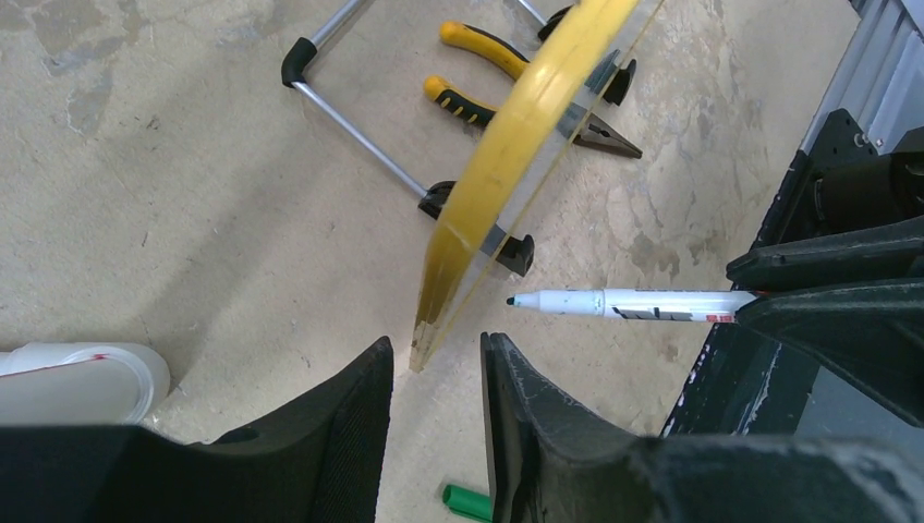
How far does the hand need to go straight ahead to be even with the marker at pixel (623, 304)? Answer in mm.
8
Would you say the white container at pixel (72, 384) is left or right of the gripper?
left
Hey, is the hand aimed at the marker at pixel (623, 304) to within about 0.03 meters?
no
